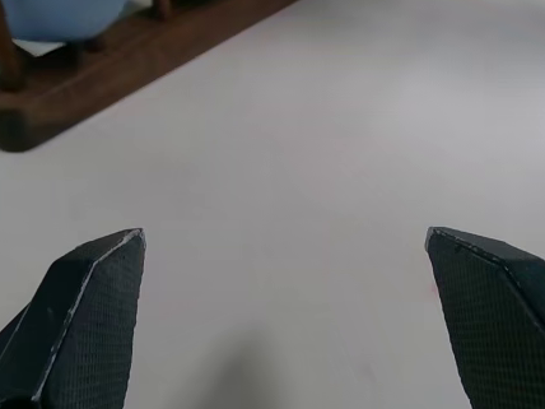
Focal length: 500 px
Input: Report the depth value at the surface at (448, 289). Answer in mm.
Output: Along the camera's viewing axis, the surface at (448, 289) is 97mm out.
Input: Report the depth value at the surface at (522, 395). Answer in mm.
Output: Along the camera's viewing axis, the surface at (522, 395) is 72mm out.
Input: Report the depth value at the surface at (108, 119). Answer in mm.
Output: Along the camera's viewing axis, the surface at (108, 119) is 191mm out.
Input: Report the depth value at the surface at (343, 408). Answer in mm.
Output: Along the camera's viewing axis, the surface at (343, 408) is 120mm out.
